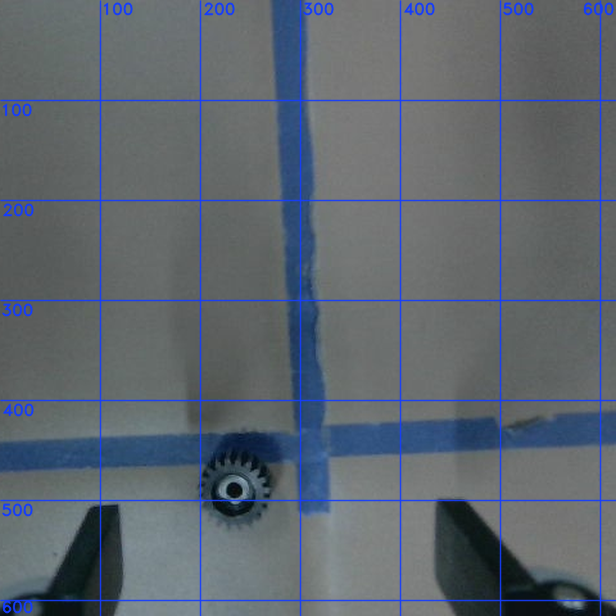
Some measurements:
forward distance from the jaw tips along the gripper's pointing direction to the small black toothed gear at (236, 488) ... 22 millimetres
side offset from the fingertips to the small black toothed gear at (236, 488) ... left: 10 millimetres
